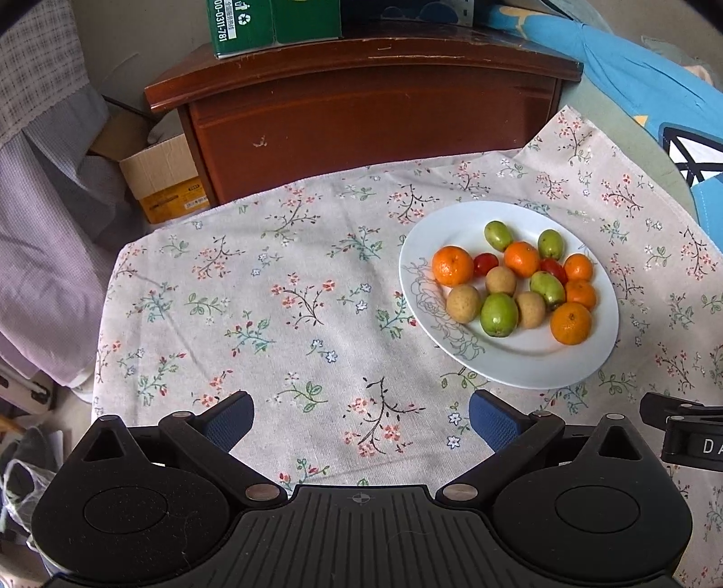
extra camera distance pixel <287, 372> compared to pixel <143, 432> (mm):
156
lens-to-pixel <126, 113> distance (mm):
464
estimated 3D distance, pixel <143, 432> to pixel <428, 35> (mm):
395
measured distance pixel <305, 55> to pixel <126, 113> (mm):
513
